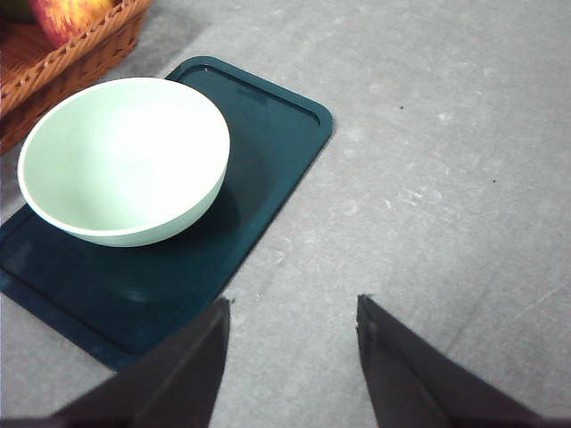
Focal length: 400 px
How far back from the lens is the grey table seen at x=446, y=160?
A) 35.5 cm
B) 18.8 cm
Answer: A
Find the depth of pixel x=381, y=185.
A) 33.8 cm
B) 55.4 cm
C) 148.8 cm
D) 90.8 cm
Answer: A
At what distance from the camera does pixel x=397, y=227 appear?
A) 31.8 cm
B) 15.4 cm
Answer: A
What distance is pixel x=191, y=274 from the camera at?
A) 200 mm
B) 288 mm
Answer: B
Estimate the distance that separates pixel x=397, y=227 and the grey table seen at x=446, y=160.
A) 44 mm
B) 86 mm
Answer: B
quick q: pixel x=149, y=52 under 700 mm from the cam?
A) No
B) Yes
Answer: B
